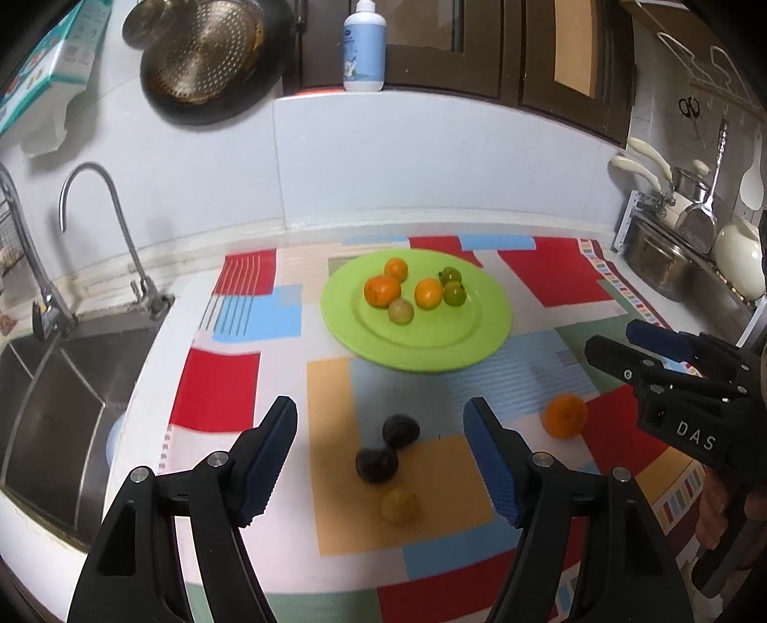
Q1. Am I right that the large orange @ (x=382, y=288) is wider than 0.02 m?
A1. yes

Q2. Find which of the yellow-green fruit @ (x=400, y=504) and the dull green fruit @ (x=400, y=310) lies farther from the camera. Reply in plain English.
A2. The dull green fruit is further.

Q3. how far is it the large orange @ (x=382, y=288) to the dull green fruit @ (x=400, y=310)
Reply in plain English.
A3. Just about 0.033 m.

